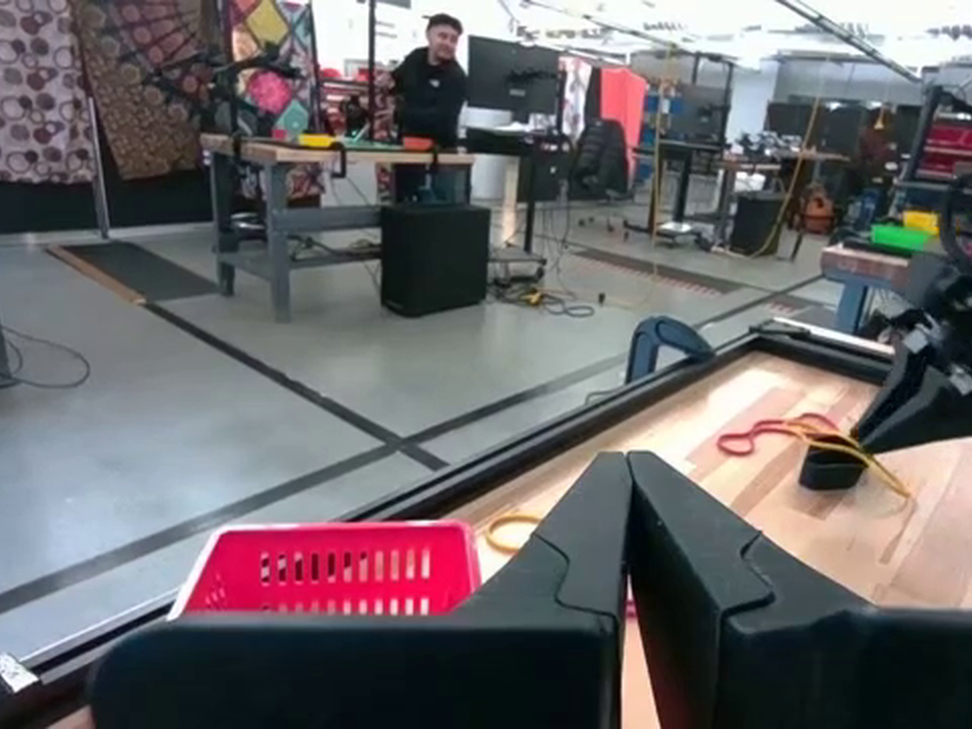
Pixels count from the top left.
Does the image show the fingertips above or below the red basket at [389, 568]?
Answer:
above
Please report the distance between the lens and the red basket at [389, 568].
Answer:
approx. 29.5 cm
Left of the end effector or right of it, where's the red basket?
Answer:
left
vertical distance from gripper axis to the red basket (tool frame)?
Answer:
12.9 cm down
